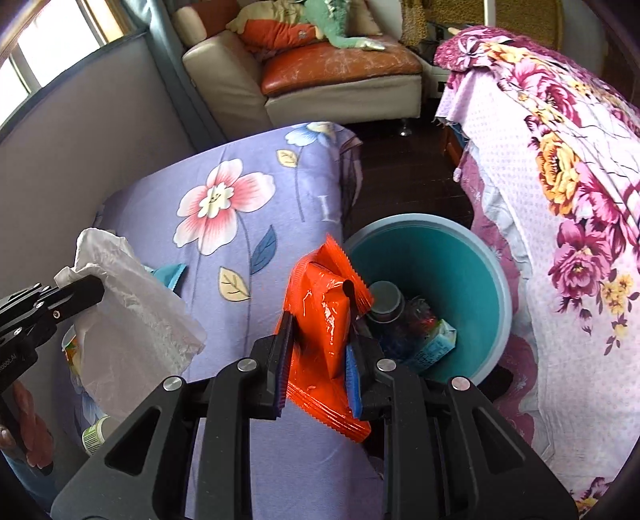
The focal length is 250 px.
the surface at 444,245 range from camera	313 millimetres.
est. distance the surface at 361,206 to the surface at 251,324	759 millimetres.
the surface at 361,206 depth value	902 millimetres.
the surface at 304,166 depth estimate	312 millimetres.
